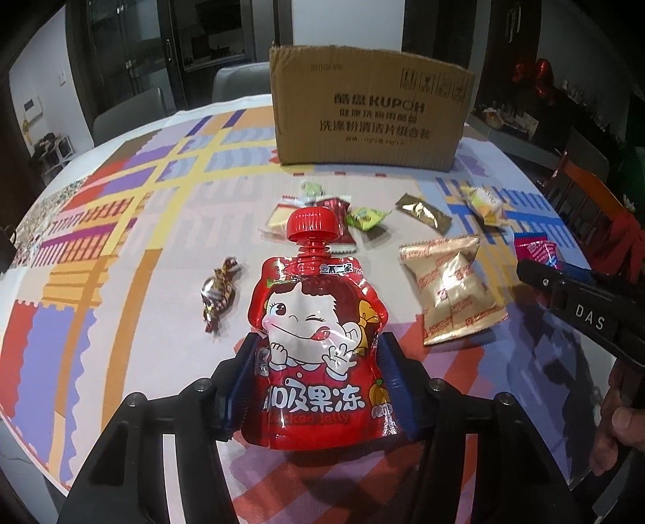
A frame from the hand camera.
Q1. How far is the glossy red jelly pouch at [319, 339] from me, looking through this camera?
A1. 11.1 cm

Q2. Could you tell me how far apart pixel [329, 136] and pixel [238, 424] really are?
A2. 28.1 cm

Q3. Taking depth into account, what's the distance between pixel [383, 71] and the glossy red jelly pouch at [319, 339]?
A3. 25.3 cm

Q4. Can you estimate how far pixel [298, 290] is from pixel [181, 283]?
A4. 12.7 cm

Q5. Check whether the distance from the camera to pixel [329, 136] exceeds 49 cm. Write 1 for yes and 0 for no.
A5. 0

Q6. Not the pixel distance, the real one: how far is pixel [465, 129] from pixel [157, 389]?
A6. 67.6 cm

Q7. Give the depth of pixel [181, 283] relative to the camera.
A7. 19.2 cm

